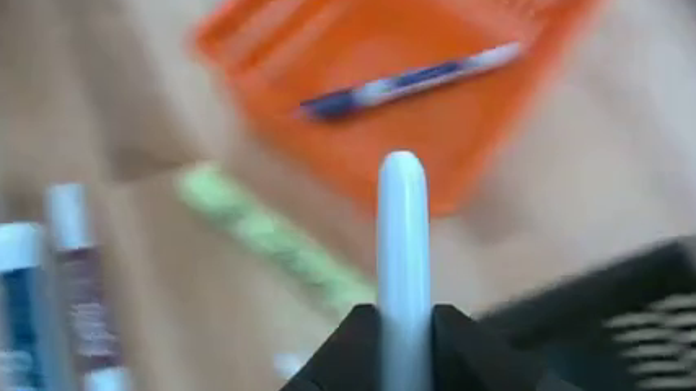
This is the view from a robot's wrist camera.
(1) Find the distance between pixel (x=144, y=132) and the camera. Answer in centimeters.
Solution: 23.7 cm.
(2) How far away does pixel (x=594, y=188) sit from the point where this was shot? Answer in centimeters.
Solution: 25.6 cm.
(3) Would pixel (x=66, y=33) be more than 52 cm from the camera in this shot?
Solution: No.
